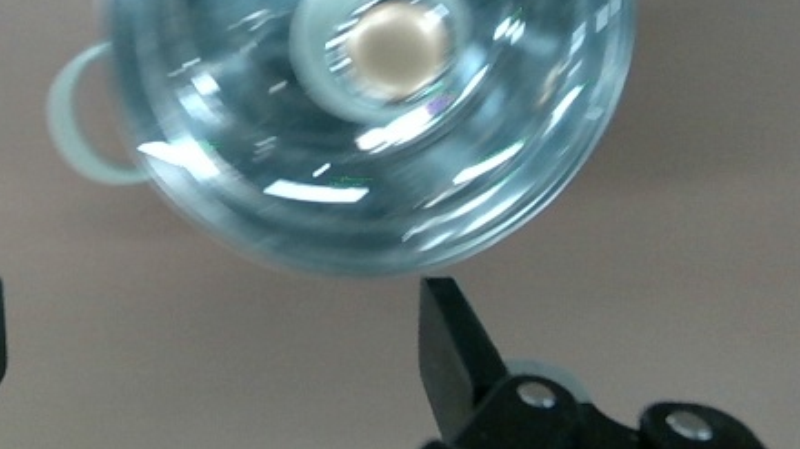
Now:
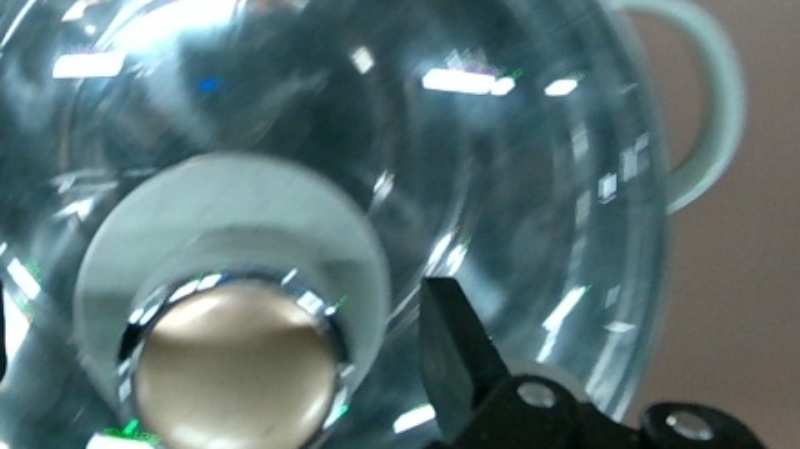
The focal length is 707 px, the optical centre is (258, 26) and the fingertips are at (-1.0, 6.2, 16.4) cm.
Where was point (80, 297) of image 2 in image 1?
[305, 31]
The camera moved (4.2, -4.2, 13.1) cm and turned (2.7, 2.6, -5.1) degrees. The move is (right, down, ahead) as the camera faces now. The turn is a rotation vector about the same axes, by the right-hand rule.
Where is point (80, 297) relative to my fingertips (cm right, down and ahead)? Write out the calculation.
Same point in image 1: (305, 31)
Lens distortion: small
Corrected for the turn = (305, 31) rotated by (-2.7, -2.6, 5.1) degrees = (271, 67)
Parallax in y = 67 − 297 = -230 px
Pixels from centre = 67 − 26 = 41 px
Depth = (focal length × move down − pixels from centre × move ahead) / parallax = (707 × (-4.2) − 41 × 13.1) / (-230) = (-2969.4 − 537.1) / (-230) = -3506.5 / (-230) = 15.2 cm
Right of the camera = (x − centre x) × depth / focal length = (80 − 258) × 15.2 / 707 = -3.8 cm
Down from the camera = (y − centre y) × depth / focal length = (297 − 26) × 15.2 / 707 = 5.8 cm
From the fingertips = (right, down, depth) − fingertips = (-3.8, 5.8, 15.2) − (-1.0, 6.2, 16.4) = (-2.8, -0.4, -1.2) cm
Would the fingertips close on that exact spot? maybe
